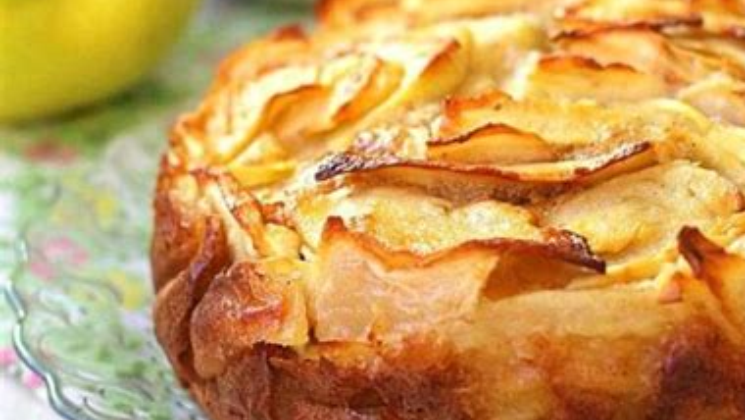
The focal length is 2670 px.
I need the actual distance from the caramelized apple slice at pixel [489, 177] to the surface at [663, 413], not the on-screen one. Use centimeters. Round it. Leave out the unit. 6
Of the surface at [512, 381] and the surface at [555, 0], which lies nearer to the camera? surface at [512, 381]
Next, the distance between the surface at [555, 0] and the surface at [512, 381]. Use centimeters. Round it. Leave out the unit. 14
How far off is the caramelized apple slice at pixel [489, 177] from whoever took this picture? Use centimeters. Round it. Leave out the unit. 53
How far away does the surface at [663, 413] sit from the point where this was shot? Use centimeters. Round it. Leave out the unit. 50
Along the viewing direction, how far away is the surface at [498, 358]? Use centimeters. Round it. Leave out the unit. 50
